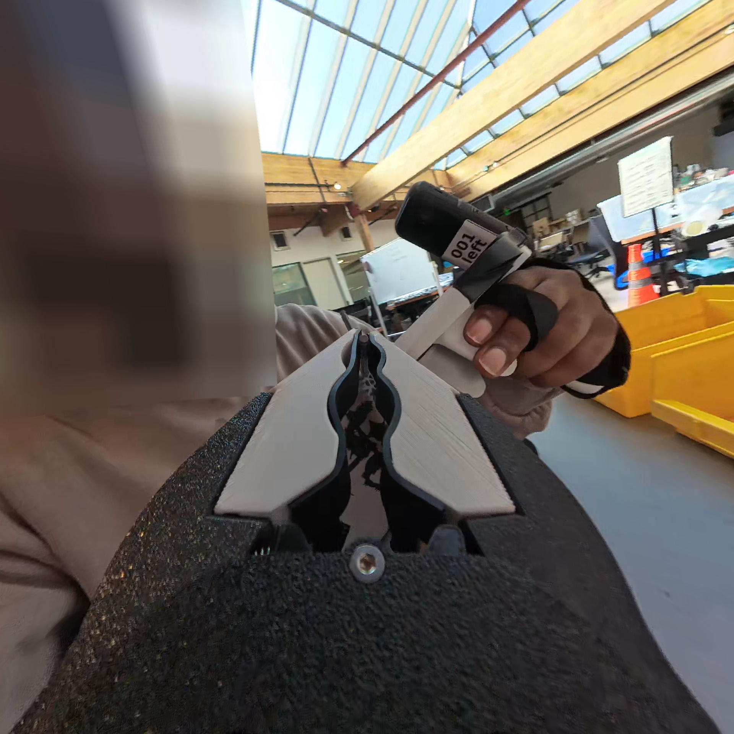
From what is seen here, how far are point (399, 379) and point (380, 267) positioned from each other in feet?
12.307

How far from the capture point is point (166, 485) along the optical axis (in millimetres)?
69

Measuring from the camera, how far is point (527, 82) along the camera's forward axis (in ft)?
13.398

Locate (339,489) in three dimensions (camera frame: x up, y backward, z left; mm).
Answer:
(-28, -71, 6)

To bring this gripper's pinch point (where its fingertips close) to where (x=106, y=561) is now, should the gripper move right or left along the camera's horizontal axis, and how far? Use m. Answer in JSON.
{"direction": "left", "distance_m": 0.193}

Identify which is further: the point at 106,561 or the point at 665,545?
the point at 665,545

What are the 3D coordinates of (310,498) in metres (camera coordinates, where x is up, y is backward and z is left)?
(-0.028, -0.066, 0.012)

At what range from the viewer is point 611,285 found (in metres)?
4.314

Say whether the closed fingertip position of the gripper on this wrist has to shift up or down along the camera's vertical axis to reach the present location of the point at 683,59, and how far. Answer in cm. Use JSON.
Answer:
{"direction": "up", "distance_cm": 476.6}

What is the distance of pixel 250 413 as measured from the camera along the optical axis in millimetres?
89

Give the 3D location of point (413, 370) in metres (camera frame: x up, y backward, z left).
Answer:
(-0.001, -0.107, -0.016)

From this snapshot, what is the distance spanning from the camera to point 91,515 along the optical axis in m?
0.230

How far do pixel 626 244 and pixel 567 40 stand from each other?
3448 mm

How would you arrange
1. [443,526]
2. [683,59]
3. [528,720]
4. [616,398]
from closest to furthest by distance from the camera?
[528,720], [443,526], [616,398], [683,59]

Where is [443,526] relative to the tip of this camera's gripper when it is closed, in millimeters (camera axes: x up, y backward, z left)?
(-46, 92, -15)

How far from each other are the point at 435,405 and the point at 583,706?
62 mm

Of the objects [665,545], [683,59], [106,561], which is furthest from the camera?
[683,59]

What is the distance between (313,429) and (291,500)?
0.021 metres

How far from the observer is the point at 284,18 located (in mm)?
4068

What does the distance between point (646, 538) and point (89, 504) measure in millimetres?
465

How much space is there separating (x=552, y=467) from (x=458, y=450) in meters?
0.407

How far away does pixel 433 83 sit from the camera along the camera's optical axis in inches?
186.63

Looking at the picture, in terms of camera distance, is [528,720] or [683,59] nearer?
[528,720]

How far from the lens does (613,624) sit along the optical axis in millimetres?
49

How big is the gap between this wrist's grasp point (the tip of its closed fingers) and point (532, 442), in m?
0.416

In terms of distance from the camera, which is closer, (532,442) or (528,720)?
(528,720)

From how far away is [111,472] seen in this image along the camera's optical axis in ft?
0.817
